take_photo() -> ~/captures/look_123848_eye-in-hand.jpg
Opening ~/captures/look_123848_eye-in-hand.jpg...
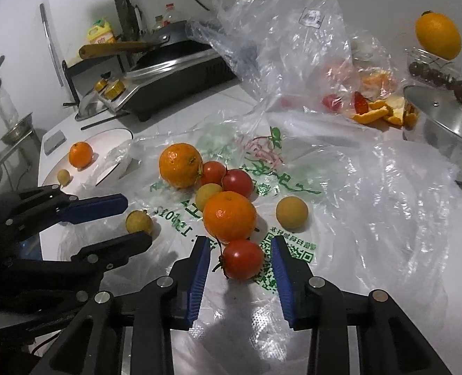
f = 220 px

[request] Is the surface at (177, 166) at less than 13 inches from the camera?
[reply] Yes
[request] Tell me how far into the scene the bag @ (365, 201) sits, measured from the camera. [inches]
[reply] The distance from the camera to the bag @ (365, 201) is 4.4 inches.
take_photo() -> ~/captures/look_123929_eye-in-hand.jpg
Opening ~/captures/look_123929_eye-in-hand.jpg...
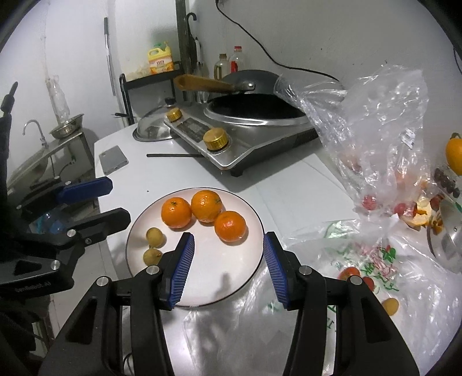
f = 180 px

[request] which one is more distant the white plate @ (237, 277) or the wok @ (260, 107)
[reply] In this photo, of the white plate @ (237, 277) and the wok @ (260, 107), the more distant one is the wok.
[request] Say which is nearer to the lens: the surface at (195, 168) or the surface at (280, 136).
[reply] From the camera's viewpoint, the closer of the surface at (195, 168) and the surface at (280, 136) is the surface at (280, 136).
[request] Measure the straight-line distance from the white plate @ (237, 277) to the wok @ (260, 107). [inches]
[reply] The distance separating the white plate @ (237, 277) and the wok @ (260, 107) is roughly 13.8 inches.
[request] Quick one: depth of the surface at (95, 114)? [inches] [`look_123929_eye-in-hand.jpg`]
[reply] Measured from the camera, the surface at (95, 114) is 41.2 inches away.
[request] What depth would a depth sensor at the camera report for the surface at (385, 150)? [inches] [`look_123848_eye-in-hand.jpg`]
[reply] The distance between the lens and the surface at (385, 150) is 4.1 inches.
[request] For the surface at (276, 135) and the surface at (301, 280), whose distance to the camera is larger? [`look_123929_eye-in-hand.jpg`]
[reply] When the surface at (276, 135) and the surface at (301, 280) are compared by camera distance, the farther is the surface at (276, 135).
